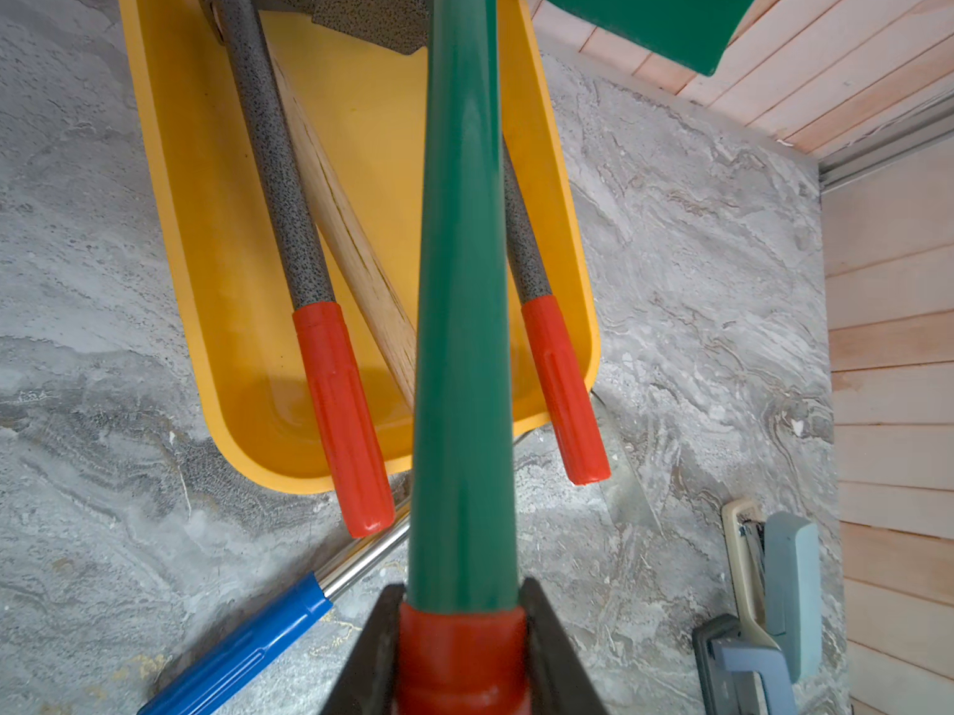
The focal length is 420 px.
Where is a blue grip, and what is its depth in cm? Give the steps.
Pixel: (241, 656)
Edge pixels: (219, 643), (250, 680)
Size in the image = sqrt((250 - 219)^2 + (680 - 643)^2) = 48 px
Real size: about 2.7 cm
Distance = focal length * real size / size in the image = 420 * 2.7 / 48 = 23.6 cm
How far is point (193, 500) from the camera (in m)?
0.26
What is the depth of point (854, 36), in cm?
40.9
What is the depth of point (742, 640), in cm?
37.6
